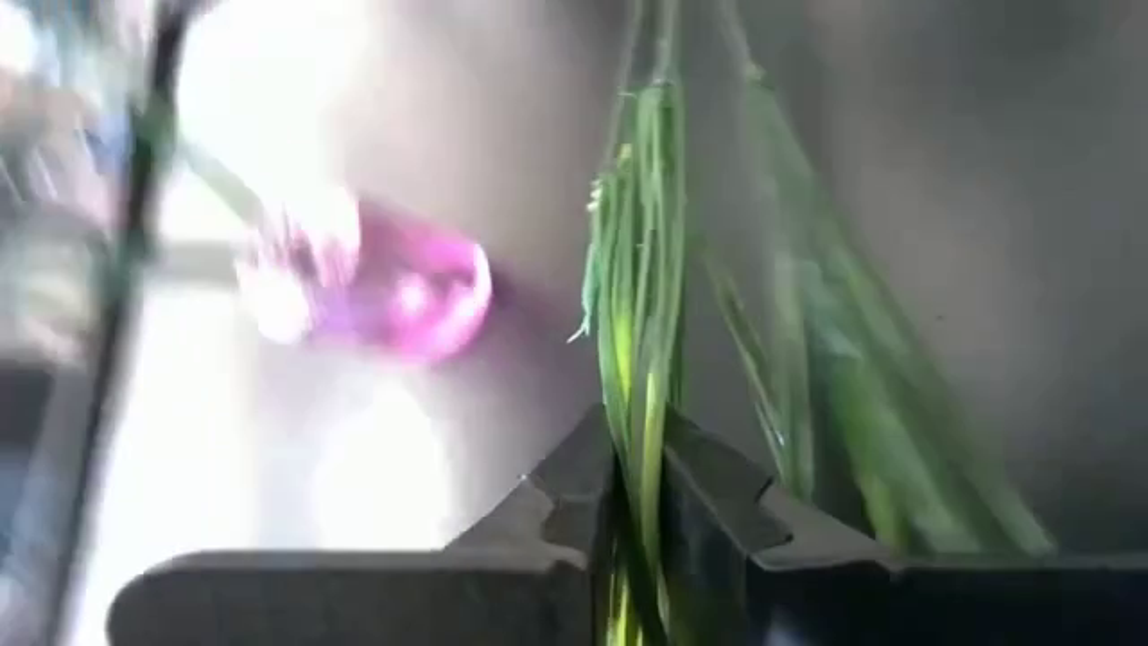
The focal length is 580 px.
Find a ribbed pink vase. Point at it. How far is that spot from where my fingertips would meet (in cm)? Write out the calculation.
Where the fingertips would meet: pixel (633, 430), depth: about 11.0 cm
Ribbed pink vase: pixel (361, 277), depth: about 20.3 cm
Forward = object depth - fingertip depth = 20.3 - 11.0 = 9.3 cm
Right of the fingertips: about -8.6 cm
Down from the fingertips: about -3.7 cm
Distance = sqrt(forward^2 + right^2 + down^2) = sqrt(9.3^2 + (-8.6)^2 + (-3.7)^2) = 13.2 cm
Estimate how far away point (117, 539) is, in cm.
37.5
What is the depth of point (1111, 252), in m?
0.134
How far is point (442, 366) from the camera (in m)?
0.249
